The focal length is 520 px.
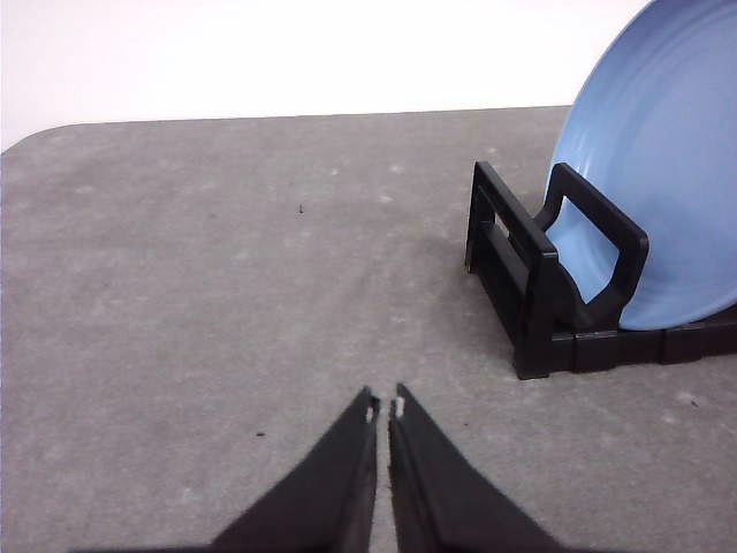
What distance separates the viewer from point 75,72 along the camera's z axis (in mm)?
654

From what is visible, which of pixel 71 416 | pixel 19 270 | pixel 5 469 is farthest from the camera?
pixel 19 270

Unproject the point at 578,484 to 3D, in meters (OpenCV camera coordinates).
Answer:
(0.085, 0.091, 0.230)

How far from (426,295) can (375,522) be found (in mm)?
164

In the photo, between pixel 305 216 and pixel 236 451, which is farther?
pixel 305 216

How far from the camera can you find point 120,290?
1.186 feet

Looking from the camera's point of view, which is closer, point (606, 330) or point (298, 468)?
point (298, 468)

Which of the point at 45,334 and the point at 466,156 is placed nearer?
the point at 45,334

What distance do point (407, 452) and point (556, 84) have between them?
2.335 feet

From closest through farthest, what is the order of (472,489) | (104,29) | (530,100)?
(472,489) → (104,29) → (530,100)

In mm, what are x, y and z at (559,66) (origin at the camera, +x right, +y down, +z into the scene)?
(231, -275, 692)

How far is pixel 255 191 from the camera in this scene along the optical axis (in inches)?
19.59

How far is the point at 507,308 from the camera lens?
1.020ft

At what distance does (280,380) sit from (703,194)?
0.249 m

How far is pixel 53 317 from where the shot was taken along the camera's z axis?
0.338m

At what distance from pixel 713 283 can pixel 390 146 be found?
1.311 ft

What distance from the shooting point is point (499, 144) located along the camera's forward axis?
58.9 centimetres

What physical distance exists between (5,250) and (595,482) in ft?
1.460

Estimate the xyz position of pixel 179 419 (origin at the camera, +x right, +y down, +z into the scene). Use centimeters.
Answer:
(-10.3, 7.3, 26.5)

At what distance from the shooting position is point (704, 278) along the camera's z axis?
266 mm

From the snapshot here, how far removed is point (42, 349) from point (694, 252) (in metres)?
0.373

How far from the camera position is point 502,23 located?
660mm

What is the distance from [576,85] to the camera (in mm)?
706
